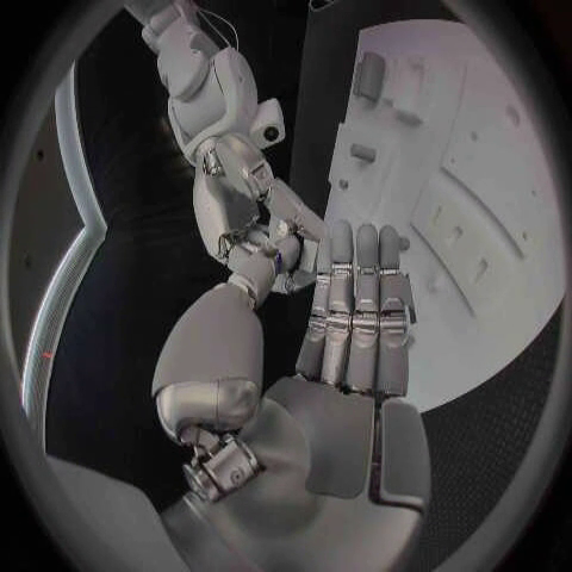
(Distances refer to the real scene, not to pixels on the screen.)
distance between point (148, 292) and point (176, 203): 89 cm
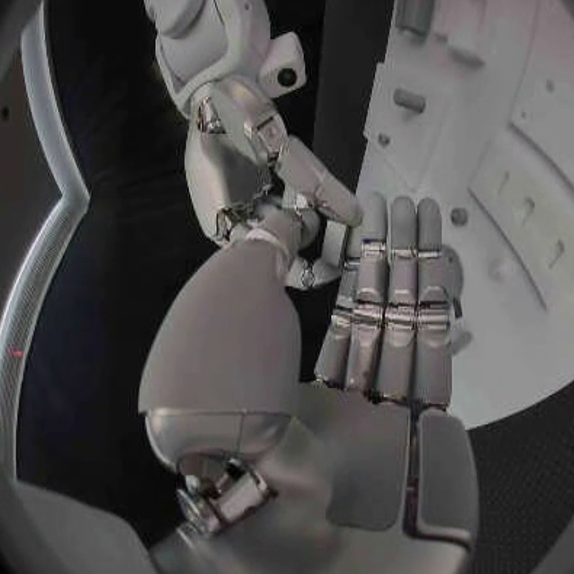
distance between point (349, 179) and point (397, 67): 25 cm
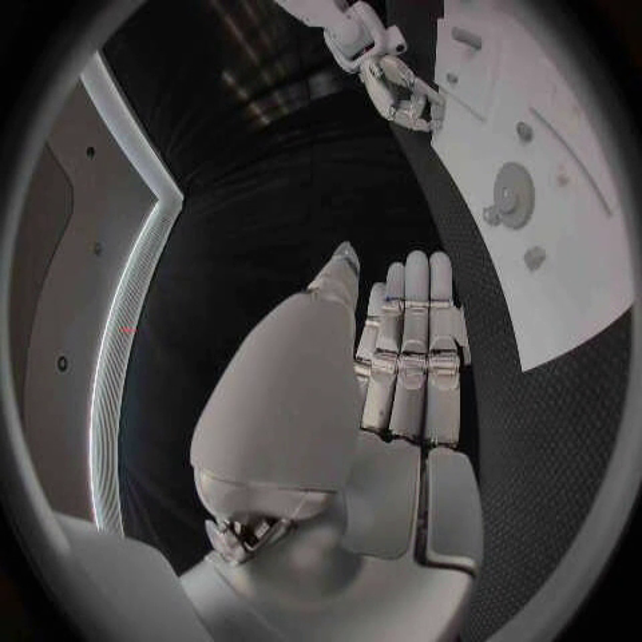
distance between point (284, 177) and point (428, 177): 106 cm
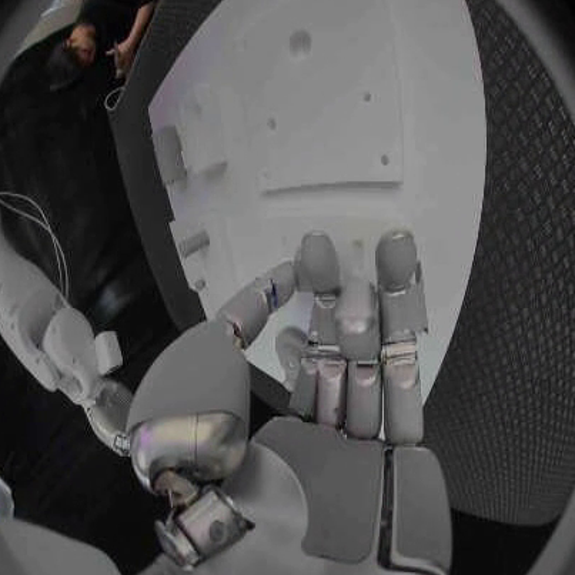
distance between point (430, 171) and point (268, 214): 13 cm
